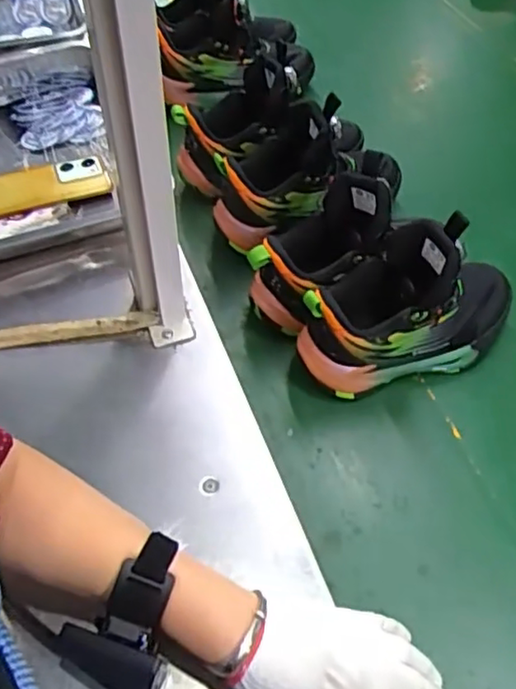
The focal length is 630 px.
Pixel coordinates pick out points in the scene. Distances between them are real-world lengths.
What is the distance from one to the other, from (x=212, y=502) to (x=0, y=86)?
25.03 inches

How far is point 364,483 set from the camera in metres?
0.57

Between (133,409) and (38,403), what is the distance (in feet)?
0.28

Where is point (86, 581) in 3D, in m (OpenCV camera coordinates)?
(-0.110, 0.151, 0.424)

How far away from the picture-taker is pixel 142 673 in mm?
424

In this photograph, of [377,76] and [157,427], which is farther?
[377,76]

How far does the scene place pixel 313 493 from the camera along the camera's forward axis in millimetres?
566

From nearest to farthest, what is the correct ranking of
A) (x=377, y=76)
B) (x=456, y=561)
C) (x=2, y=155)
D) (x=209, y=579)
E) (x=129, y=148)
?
(x=209, y=579), (x=129, y=148), (x=456, y=561), (x=2, y=155), (x=377, y=76)

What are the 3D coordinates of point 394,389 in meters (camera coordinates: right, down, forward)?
(0.134, 0.043, 0.627)

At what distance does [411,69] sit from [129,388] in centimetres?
71.2

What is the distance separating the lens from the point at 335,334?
55.2 centimetres

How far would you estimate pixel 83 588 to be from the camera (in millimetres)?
425

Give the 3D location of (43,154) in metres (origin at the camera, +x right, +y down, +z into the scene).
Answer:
(-0.263, -0.232, 0.762)

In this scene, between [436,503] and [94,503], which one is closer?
[94,503]

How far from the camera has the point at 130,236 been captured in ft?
1.85

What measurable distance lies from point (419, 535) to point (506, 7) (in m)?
1.00

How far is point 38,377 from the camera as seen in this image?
592 millimetres

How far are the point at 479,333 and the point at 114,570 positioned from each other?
0.40 metres

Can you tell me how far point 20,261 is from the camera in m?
0.68

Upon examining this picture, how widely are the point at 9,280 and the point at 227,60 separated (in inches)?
15.78

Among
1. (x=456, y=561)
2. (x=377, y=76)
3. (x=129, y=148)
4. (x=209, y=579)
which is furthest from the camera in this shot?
(x=377, y=76)

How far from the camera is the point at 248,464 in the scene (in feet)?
1.80
